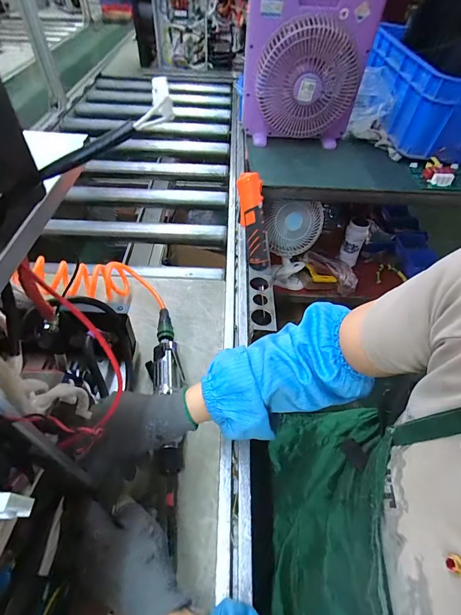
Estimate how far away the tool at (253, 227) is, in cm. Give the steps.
Edges: (247, 171), (257, 270)
Actual size across the line of sight ≈ 20.8 cm
Size in the image = √((257 − 247)² + (270 − 171)²) = 100 px
Focal length ≈ 320 px
Depth = focal length × actual size ÷ size in the image = 320 × 20.8 ÷ 100 = 66.6 cm
